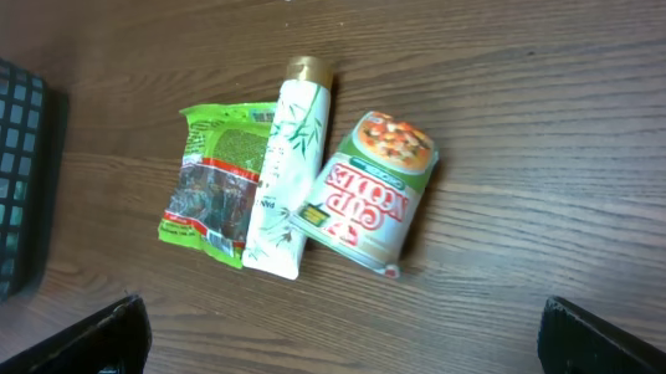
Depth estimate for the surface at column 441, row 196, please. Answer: 34.2 centimetres
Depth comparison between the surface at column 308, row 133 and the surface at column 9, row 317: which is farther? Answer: the surface at column 9, row 317
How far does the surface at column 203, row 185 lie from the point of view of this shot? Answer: 43.6 centimetres
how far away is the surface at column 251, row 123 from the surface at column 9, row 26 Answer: 77.1 centimetres
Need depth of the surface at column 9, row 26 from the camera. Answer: 84.5 centimetres
